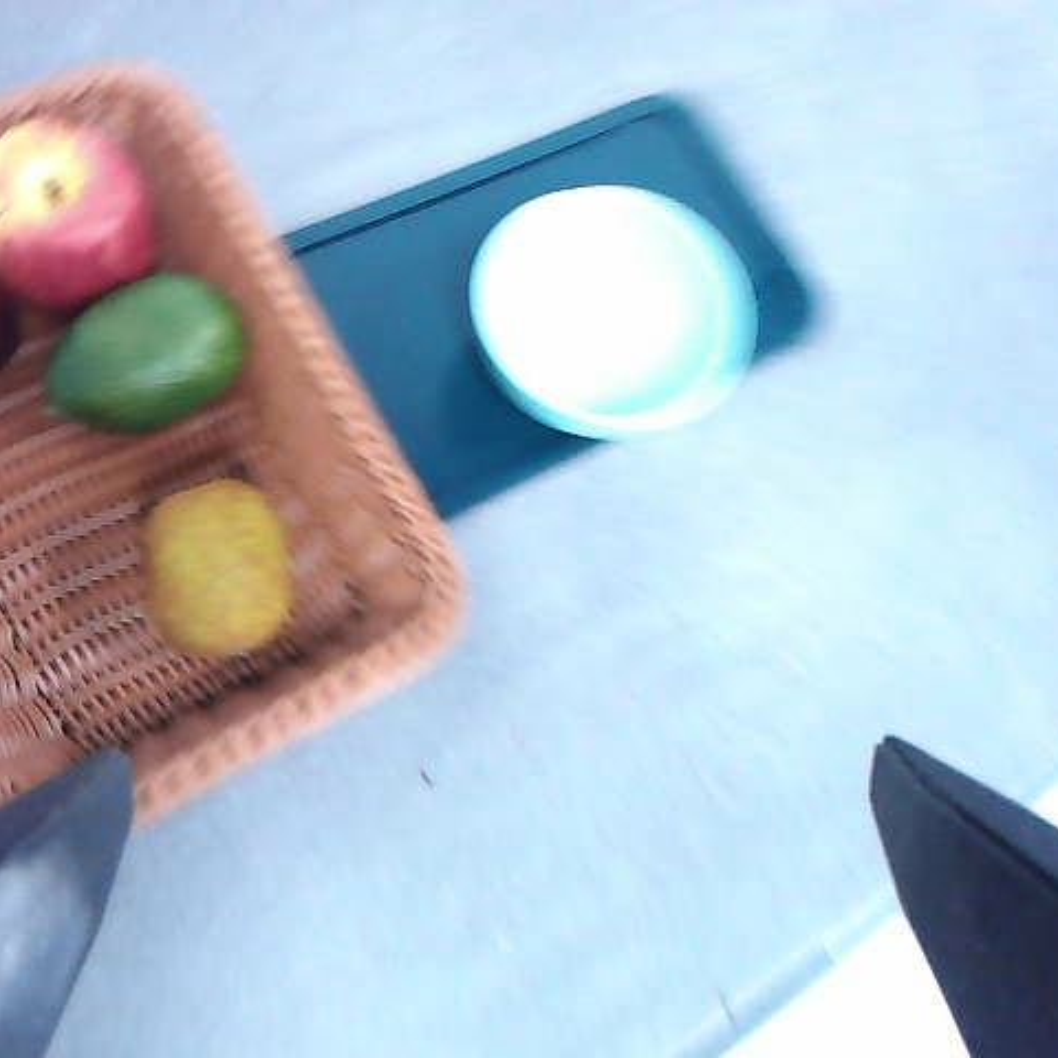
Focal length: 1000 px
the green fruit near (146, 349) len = 8 cm
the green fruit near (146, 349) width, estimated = 6 cm
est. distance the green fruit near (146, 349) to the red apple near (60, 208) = 6 cm
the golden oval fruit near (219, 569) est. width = 5 cm
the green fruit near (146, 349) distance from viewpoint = 40 cm
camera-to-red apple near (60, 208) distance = 39 cm
